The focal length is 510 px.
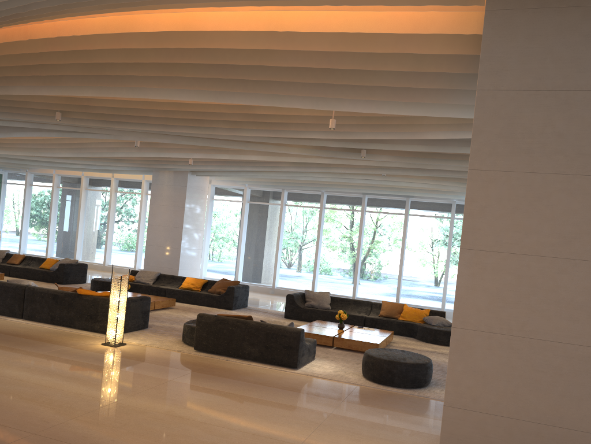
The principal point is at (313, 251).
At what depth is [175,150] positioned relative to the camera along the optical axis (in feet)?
39.1

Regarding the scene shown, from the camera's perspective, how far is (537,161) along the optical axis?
388 cm

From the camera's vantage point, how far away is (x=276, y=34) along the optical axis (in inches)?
217

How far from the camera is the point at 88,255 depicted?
1967 cm

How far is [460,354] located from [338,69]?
11.8 feet

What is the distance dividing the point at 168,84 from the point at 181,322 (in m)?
4.95

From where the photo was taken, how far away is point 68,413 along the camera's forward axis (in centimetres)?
475

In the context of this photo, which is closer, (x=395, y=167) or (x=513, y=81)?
(x=513, y=81)

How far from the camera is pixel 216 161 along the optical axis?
43.3 feet

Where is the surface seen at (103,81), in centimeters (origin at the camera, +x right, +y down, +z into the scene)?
(-277, -224, 676)

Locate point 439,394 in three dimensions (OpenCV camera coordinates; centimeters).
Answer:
(164, 186, 666)

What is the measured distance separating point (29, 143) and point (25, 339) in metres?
8.64

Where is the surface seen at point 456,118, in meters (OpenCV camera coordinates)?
(2.00, -1.85, 7.15)

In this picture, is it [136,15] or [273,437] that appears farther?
[136,15]

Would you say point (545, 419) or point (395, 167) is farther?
point (395, 167)

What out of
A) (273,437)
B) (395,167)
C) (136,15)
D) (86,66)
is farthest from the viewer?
(395,167)

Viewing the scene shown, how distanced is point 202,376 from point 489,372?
3.77m

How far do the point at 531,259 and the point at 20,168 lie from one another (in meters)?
21.4

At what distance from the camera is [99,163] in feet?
50.1

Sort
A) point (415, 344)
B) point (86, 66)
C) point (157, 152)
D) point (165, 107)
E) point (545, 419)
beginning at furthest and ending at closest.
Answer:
point (157, 152) > point (415, 344) > point (165, 107) > point (86, 66) > point (545, 419)

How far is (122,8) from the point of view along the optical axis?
16.9 feet

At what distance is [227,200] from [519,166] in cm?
1467

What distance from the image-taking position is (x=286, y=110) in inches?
313
